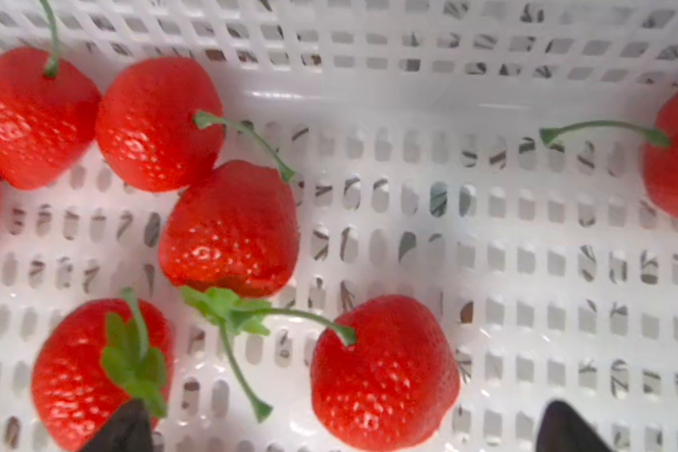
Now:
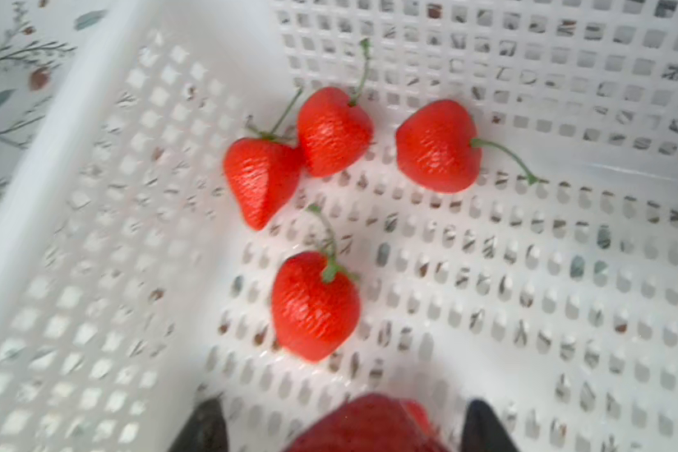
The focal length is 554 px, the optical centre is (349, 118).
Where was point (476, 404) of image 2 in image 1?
on the gripper
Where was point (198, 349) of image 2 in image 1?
out of view
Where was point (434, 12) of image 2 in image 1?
out of view
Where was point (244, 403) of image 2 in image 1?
out of view
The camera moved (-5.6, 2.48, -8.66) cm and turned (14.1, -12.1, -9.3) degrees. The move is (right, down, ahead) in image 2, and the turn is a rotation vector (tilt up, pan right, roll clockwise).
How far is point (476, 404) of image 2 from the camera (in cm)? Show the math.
In image 1: it moves with the camera, so can't triangulate
Depth ≈ 9.3 cm
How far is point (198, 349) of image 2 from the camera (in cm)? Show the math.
In image 1: out of view, so can't triangulate
Depth ≈ 27.0 cm
